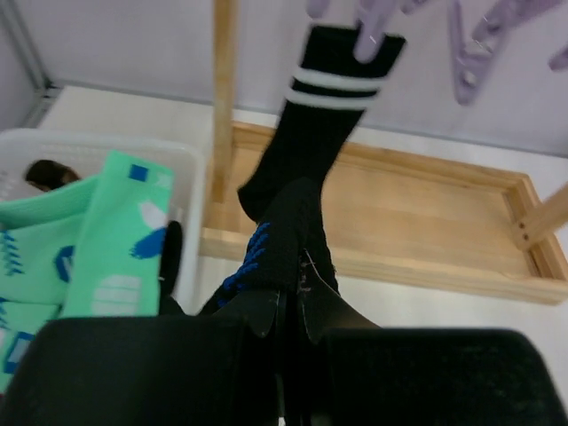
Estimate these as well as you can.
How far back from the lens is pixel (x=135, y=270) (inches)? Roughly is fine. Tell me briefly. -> Looks like 14 in.
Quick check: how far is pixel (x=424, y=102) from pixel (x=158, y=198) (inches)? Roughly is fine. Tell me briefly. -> Estimated: 22 in.
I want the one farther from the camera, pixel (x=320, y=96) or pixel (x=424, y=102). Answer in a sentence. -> Pixel (x=424, y=102) is further away.
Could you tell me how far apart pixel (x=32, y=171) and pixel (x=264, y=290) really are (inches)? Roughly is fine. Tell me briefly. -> Roughly 19 in.
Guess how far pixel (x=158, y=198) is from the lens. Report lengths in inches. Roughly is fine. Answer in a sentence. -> The depth is 16 in.
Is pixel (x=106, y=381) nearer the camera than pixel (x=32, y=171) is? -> yes
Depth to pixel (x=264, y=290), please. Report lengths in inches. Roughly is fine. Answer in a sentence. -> I'd estimate 4 in.
